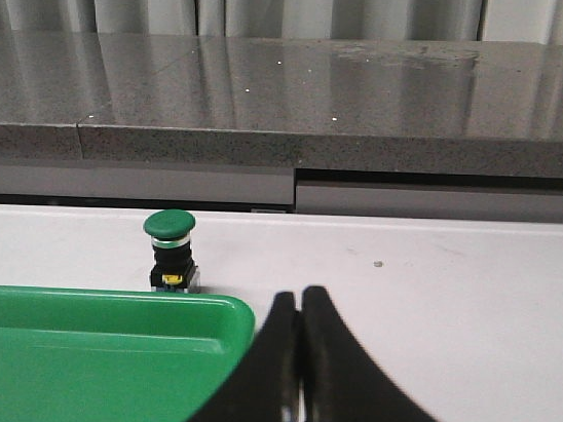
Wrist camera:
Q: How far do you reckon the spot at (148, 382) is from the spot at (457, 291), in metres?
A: About 0.259 metres
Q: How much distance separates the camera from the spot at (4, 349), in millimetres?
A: About 374 millimetres
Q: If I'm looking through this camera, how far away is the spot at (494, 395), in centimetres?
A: About 33.6 centimetres
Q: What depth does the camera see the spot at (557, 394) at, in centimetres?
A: About 33.6 centimetres
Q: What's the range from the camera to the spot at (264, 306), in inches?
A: About 16.5 inches
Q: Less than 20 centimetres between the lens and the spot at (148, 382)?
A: No
